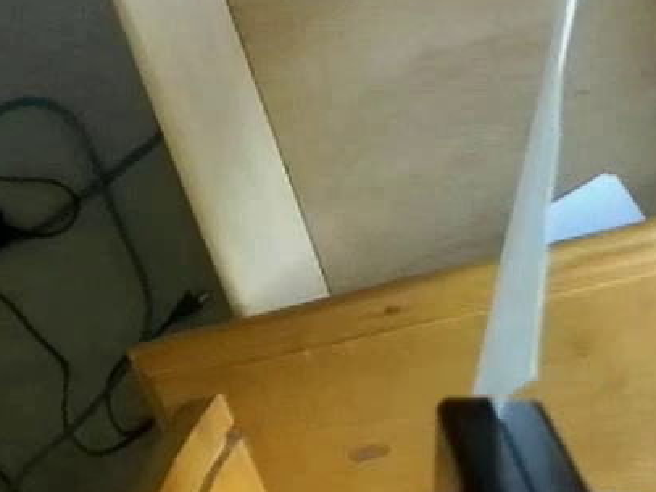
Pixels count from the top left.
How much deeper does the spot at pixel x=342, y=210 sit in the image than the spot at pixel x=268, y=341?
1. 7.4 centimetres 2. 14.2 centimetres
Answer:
2
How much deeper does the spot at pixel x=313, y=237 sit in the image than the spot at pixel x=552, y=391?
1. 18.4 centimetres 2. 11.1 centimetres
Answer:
1
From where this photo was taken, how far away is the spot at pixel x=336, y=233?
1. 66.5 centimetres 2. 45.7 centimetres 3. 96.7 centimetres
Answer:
1
